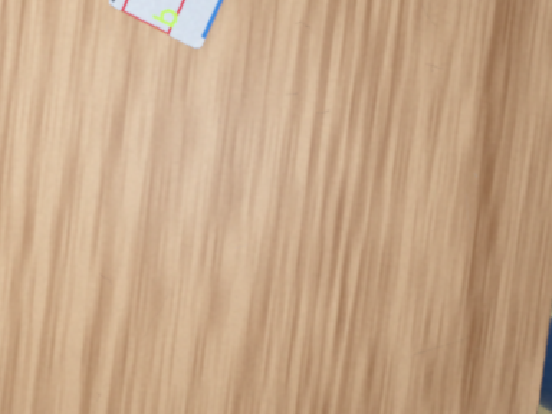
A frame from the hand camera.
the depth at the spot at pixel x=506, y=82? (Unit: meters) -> Roughly 0.363 meters.
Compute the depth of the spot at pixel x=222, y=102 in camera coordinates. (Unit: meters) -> Roughly 0.345 meters.
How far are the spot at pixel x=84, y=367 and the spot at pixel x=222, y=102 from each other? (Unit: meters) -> Roughly 0.165 meters.
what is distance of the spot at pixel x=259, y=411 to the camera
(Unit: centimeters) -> Roughly 34.5 centimeters.
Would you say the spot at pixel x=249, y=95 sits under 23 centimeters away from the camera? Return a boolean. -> False
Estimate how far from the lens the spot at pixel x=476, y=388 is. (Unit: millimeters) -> Roughly 359 millimeters.
